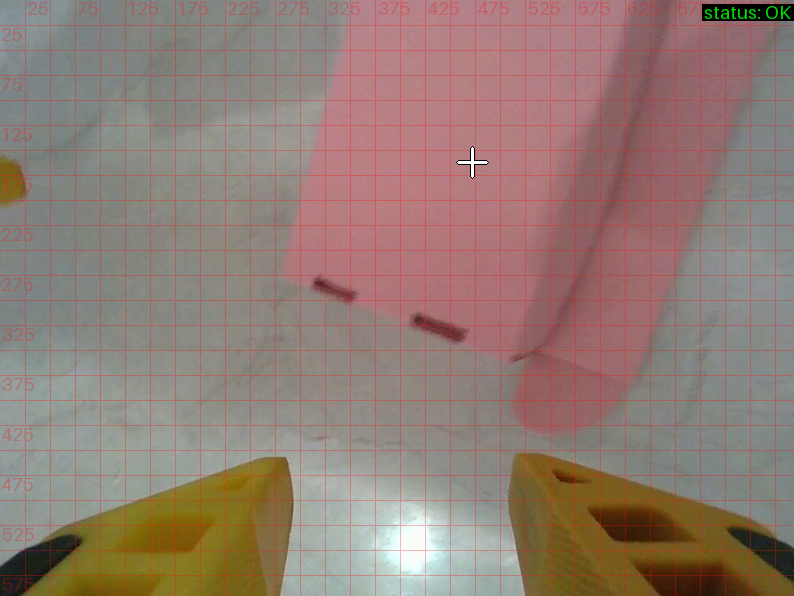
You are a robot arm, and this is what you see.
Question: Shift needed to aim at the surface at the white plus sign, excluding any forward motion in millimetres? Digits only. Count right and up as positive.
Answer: 26, 41

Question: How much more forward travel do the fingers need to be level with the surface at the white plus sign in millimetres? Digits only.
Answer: 103

